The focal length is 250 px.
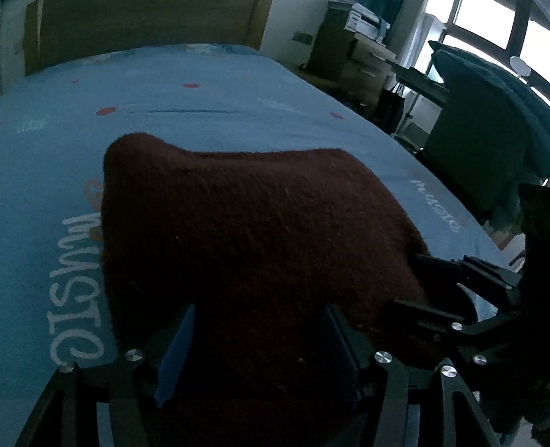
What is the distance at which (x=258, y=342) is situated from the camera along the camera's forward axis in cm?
10.4

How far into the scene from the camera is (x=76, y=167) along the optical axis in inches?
9.23

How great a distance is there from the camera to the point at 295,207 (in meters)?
0.147

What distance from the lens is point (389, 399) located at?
5.1 centimetres

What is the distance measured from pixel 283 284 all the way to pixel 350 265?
1.75 inches

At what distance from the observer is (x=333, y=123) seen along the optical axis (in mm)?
563

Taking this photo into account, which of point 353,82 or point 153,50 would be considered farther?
point 353,82

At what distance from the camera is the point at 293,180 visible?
0.162 m

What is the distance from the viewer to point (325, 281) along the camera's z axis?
0.128m

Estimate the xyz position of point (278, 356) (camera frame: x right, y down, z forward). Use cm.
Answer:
(0.2, 6.1, 10.1)

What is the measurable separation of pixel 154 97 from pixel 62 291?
0.470 m

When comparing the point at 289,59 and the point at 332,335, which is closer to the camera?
the point at 332,335

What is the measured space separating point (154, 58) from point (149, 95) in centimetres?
54.7

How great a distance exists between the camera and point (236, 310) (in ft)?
0.364

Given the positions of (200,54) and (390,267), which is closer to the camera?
(390,267)

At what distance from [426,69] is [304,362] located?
2.349 m

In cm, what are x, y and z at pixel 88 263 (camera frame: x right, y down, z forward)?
(-14.7, 2.9, 14.9)

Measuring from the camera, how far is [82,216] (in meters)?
0.181

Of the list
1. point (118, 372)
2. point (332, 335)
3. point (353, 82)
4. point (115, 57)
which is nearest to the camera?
point (118, 372)

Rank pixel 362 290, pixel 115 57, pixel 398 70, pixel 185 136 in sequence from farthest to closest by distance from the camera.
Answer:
pixel 398 70 → pixel 115 57 → pixel 185 136 → pixel 362 290

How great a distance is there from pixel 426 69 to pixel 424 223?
2.033 m

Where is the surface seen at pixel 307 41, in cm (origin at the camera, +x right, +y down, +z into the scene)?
(27.9, -142.6, 150.3)

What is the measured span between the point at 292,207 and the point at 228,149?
8.99 inches
